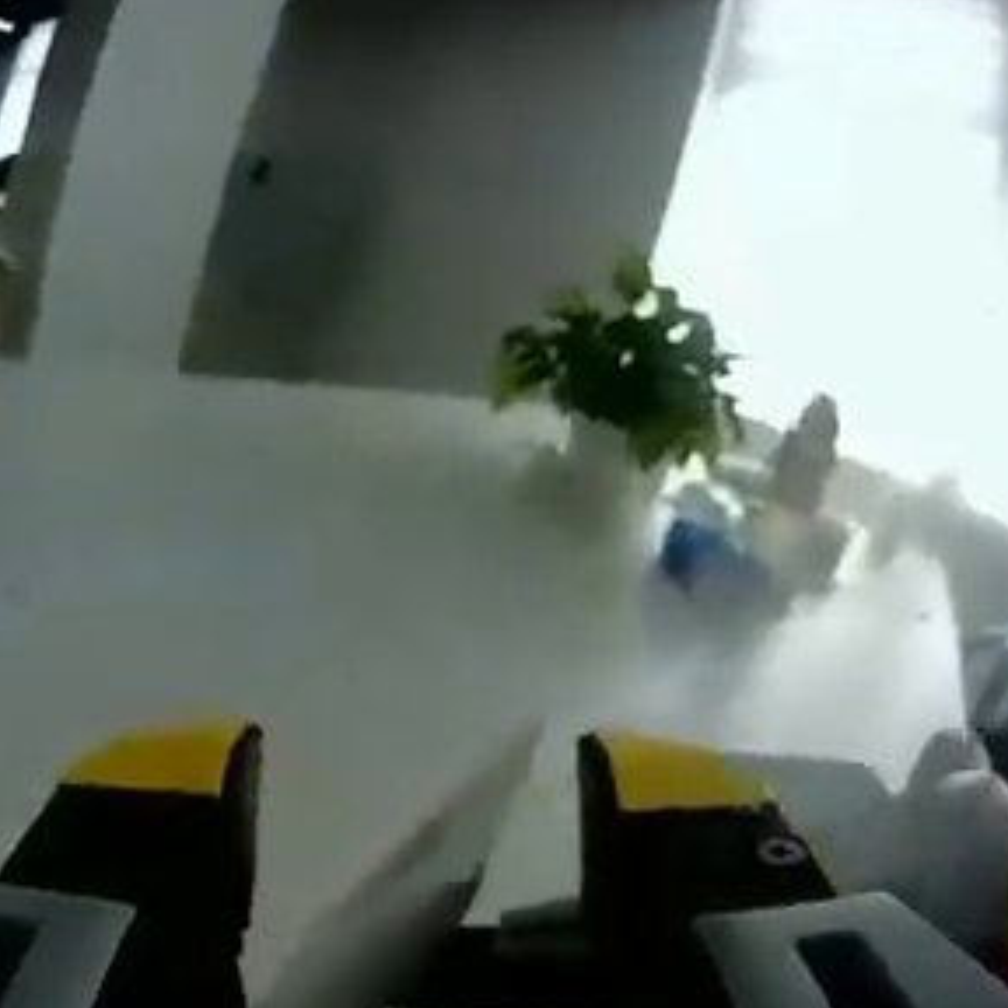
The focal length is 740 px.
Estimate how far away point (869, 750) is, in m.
0.497
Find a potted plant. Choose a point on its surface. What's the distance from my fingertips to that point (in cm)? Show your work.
Where the fingertips would meet: pixel (409, 681), depth ~ 12.4 cm
Potted plant: pixel (624, 358), depth ~ 102.2 cm
Forward = object depth - fingertip depth = 102.2 - 12.4 = 89.8 cm
Right of the fingertips ~ 28.6 cm
Down from the fingertips ~ -10.3 cm
Total distance = sqrt(forward**2 + right**2 + down**2) = sqrt(89.8**2 + 28.6**2 + (-10.3)**2) = 94.8 cm
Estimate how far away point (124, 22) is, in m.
2.192
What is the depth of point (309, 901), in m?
0.268
